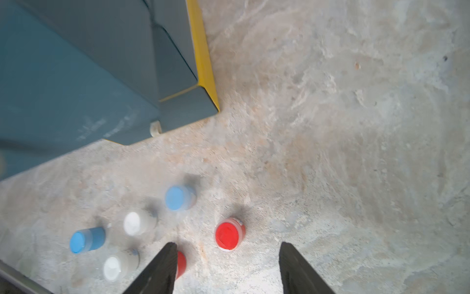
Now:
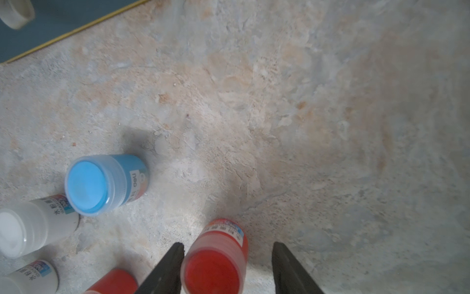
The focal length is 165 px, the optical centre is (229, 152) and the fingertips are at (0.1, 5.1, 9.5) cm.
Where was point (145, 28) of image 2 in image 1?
[198, 130]
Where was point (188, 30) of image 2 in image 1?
[217, 132]
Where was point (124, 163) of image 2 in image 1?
[188, 189]
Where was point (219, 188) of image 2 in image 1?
[231, 202]
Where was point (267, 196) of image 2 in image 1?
[254, 205]
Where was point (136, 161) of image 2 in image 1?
[191, 189]
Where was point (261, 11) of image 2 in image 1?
[247, 125]
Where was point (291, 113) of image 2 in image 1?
[262, 166]
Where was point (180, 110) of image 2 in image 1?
[212, 165]
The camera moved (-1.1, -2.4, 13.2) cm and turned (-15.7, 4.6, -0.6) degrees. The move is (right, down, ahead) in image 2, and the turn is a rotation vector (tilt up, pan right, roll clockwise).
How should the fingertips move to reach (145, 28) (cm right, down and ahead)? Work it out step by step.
In image 1: (198, 130)
Lens distortion: small, but non-square pixels can throw off triangulation
Depth ≈ 11.9 cm
Right of the camera ≈ -6.1 cm
Down from the camera ≈ -8.4 cm
From the fingertips = (right, down, depth) - fingertips = (-6.1, -8.4, 11.9) - (0.1, 5.1, 9.5) = (-6.2, -13.5, 2.4) cm
Would the fingertips close on that exact spot? no
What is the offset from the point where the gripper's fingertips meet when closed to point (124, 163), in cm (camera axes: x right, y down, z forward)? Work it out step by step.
In image 1: (188, 189)
Lens distortion: small
Corrected for the turn = (188, 189) rotated by (15.7, -4.6, 0.6) degrees = (175, 143)
Disparity in x = 175 - 124 = 51 px
Pixels from centre = 175 - 229 = -54 px
Depth = (focal length × move right - pixels from centre × move ahead) / disparity = (165 × (-1.1) - (-54) × 13.2) / 51 = (-181.5 - (-712.8)) / 51 = 531.3 / 51 = 10.4 cm
Right of the camera = (x - centre x) × depth / focal length = (124 - 229) × 10.4 / 165 = -6.6 cm
Down from the camera = (y - centre y) × depth / focal length = (163 - 152) × 10.4 / 165 = 0.7 cm
From the fingertips = (right, down, depth) - fingertips = (-6.6, 0.7, 10.4) - (0.1, 5.1, 9.5) = (-6.7, -4.4, 0.9) cm
Would the fingertips close on that exact spot? no
